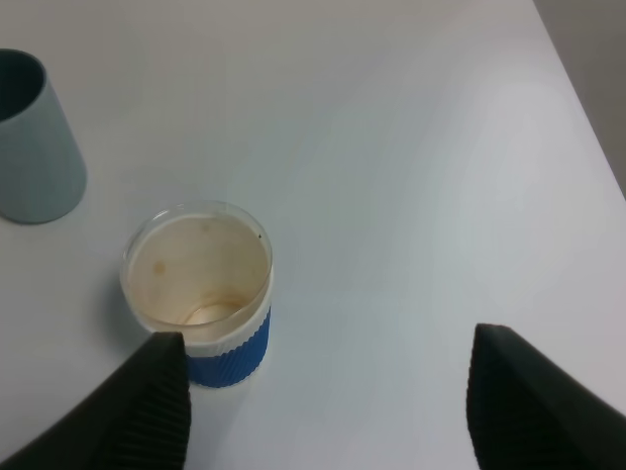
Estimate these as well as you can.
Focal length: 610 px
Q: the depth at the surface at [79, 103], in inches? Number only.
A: 21.1
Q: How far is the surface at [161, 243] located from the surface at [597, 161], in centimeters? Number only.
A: 40.7
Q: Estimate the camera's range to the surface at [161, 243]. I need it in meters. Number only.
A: 0.345
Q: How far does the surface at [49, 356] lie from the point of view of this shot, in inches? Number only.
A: 15.5
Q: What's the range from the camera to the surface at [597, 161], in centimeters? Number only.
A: 55.7
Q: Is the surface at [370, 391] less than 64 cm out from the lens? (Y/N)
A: Y
